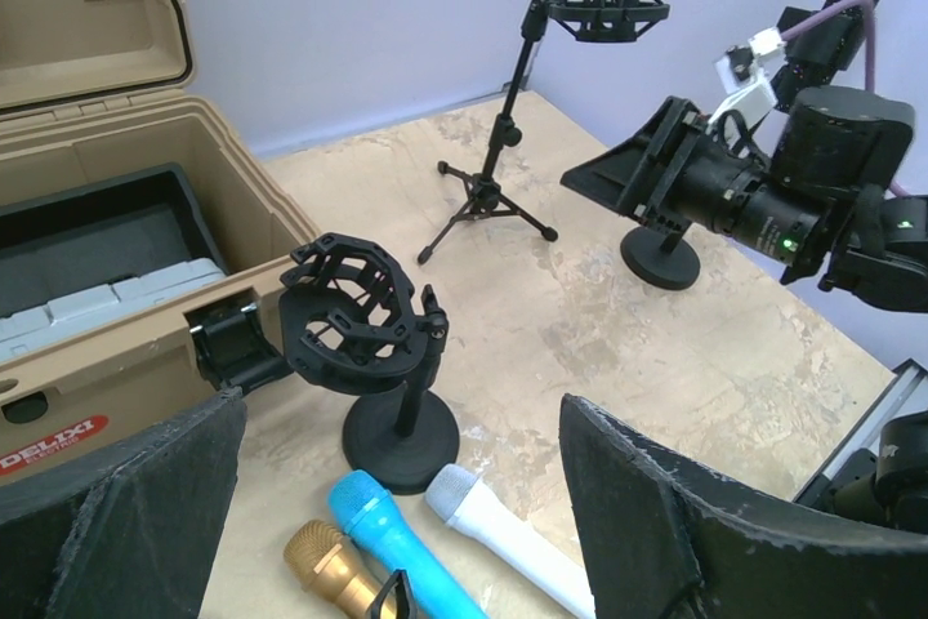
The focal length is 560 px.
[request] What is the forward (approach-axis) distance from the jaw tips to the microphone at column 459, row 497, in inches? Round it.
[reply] about 4 in
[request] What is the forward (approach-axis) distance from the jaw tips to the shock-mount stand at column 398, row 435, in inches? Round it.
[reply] about 7 in
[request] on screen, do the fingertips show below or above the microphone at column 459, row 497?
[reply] above
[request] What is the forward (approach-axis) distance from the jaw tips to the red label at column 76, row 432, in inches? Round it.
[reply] about 5 in
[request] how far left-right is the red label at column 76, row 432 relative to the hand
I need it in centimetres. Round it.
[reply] left 25 cm
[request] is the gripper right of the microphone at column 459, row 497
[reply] no
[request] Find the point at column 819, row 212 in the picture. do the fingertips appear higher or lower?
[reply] lower
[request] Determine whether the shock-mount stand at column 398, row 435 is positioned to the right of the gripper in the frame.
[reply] no
